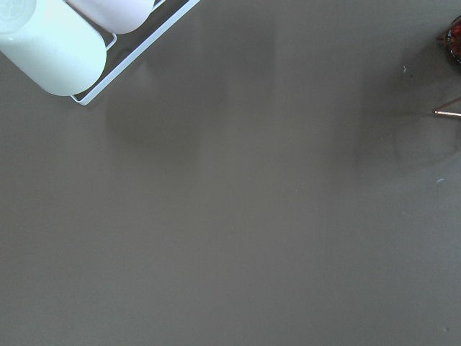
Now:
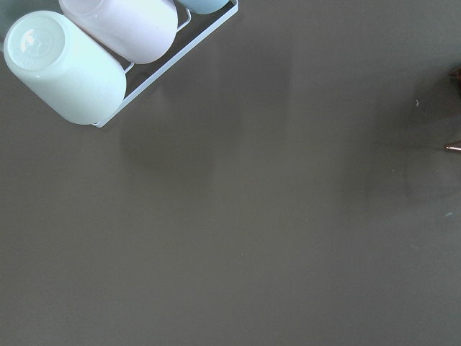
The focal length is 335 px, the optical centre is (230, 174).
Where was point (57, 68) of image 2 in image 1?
[30, 30]
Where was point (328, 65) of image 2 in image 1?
[313, 34]
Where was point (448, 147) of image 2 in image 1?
[437, 111]
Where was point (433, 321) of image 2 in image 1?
[427, 288]
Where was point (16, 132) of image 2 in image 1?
[0, 113]
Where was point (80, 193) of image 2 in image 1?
[66, 172]
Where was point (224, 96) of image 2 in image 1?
[208, 69]
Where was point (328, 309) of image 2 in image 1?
[321, 279]
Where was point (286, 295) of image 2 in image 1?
[277, 267]
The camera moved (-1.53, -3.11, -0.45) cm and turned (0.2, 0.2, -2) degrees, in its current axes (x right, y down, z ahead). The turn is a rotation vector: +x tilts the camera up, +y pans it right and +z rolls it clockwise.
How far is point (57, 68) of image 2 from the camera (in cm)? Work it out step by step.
Same point in image 1: (30, 30)
Lens distortion: small
With the camera's turn undone = (30, 30) rotated by (-0.2, -0.2, 2) degrees = (34, 24)
Disparity in y = 24 − 68 = -44 px
Pixels from centre = 24 − 174 = -150 px
Depth = (focal length × move down − pixels from centre × move ahead) ÷ disparity = (335 × (-3.11) − (-150) × (-0.45)) ÷ (-44) = (-1041.85 − 67.5) ÷ (-44) = -1109.35 ÷ (-44) = 25.2 cm
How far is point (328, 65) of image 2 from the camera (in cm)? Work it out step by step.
Same point in image 1: (313, 34)
Lens distortion: small
With the camera's turn undone = (313, 34) rotated by (-0.2, -0.2, 2) degrees = (316, 38)
Disparity in y = 38 − 65 = -27 px
Pixels from centre = 38 − 174 = -136 px
Depth = (focal length × move down − pixels from centre × move ahead) ÷ disparity = (335 × (-3.11) − (-136) × (-0.45)) ÷ (-27) = (-1041.85 − 61.2) ÷ (-27) = -1103.05 ÷ (-27) = 40.9 cm
